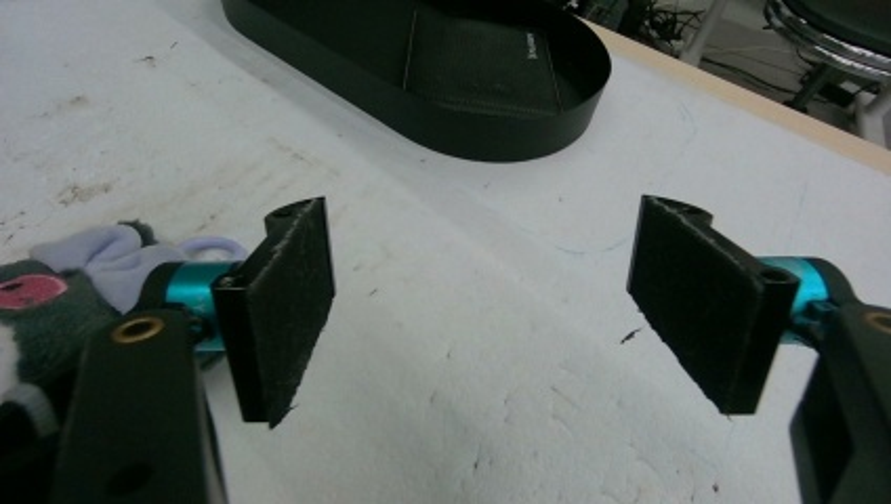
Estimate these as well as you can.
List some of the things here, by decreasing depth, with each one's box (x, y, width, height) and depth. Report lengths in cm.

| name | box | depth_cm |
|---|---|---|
| black oval tray | [223, 0, 389, 162] | 29.2 |
| gray plush toy | [0, 223, 246, 172] | 12.7 |

